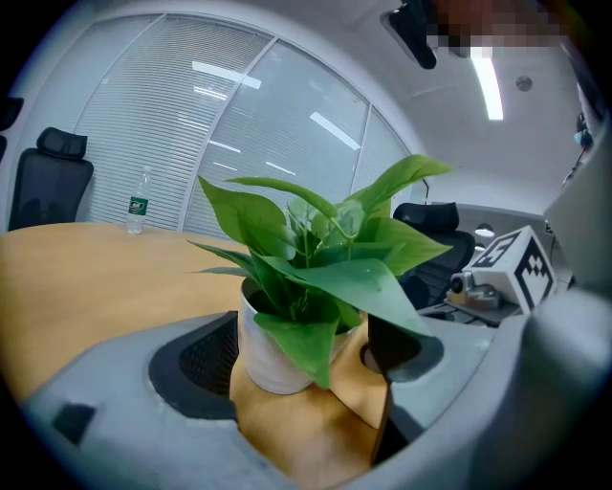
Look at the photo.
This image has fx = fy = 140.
In camera coordinates, the spot at (396, 154) has a depth of 1.453 metres.
The estimated depth of the spot at (413, 212) from the camera is 0.676 metres.
Relative to the camera, the spot at (312, 168) sits at a depth of 0.978 metres.
Comparing the spot at (308, 159) and the spot at (415, 225), the more distant object is the spot at (308, 159).
